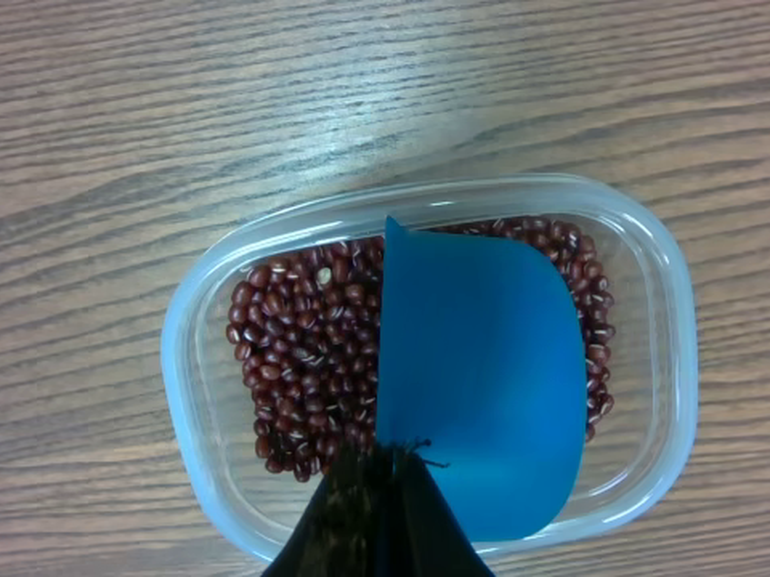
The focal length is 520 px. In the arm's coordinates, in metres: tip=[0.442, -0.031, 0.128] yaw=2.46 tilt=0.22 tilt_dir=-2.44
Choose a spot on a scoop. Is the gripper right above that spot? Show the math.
Scoop: at (483, 351)
Spot straight below the gripper: (381, 325)
Error right in the image ≈ 0.020 m
Error up in the image ≈ 0.017 m (measured in the arm's xy plane; from this camera angle, the point appears below the landing spot)
Image right, in the arm's axes = (cos(yaw), sin(yaw)) = (cos(2.46), sin(2.46)) = (-0.777, 0.630)
Image up, in the arm's axes = (-sin(yaw), cos(yaw)) = (-0.630, -0.777)
Move = error right × image right + error up × image up = 0.020 × (-0.777, 0.630) + 0.017 × (-0.630, -0.777) = (-0.026, -0.001) m
Target = tip + move = (0.442, -0.031) + (-0.026, -0.001) = (0.416, -0.032) m
Length of the move = √((-0.026)² + (-0.001)²) = 0.026 m
Lined up (within 0.02 m)? 0.026 ≥ 0.02, so no
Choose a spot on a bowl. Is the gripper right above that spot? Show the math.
Bowl: at (576, 199)
Spot straight below the gripper: (381, 325)
Error right in the image ≈ 0.054 m
Error up in the image ≈ 0.048 m
Image right, in the arm's axes = (cos(yaw), sin(yaw)) = (cos(2.46), sin(2.46)) = (-0.777, 0.630)
Image up, in the arm's axes = (-sin(yaw), cos(yaw)) = (-0.630, -0.777)
Move = error right × image right + error up × image up = 0.054 × (-0.777, 0.630) + 0.048 × (-0.630, -0.777) = (-0.072, -0.003) m
Target = tip + move = (0.442, -0.031) + (-0.072, -0.003) = (0.370, -0.034) m
Length of the move = √((-0.072)² + (-0.003)²) = 0.072 m
Lined up (within 0.02 m)? 0.072 ≥ 0.02, so no
